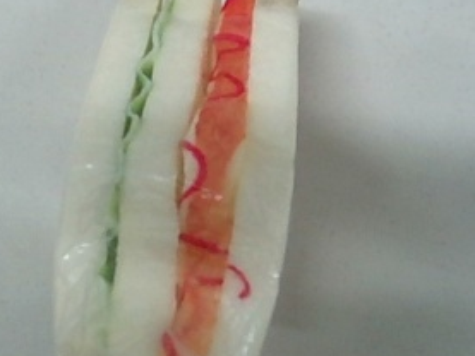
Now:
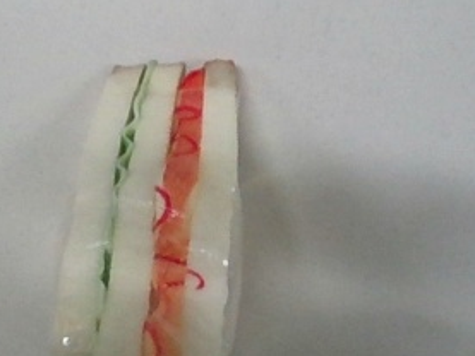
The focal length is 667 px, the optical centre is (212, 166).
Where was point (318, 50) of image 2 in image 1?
out of view
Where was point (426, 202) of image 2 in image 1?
out of view
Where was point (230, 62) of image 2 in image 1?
out of view
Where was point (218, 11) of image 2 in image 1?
out of view
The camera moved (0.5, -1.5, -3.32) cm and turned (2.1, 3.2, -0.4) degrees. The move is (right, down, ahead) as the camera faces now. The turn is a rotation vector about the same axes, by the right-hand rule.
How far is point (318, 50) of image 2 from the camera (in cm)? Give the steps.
Same point in image 1: out of view, so can't triangulate
Depth ≈ 24.1 cm
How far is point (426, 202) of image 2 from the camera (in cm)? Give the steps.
Same point in image 1: out of view, so can't triangulate
Depth ≈ 24.9 cm
